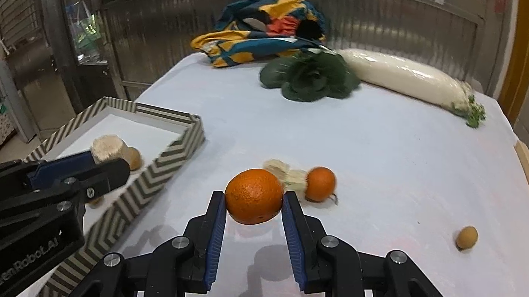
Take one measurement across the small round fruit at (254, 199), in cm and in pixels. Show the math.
Actual size ≈ 3.0 cm
Edges: (251, 169), (257, 223)
Size in pixels = √((257 − 251)² + (223 − 169)²) = 54 px
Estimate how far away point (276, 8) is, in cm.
49.7
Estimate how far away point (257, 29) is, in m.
0.564
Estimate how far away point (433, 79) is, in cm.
31.4
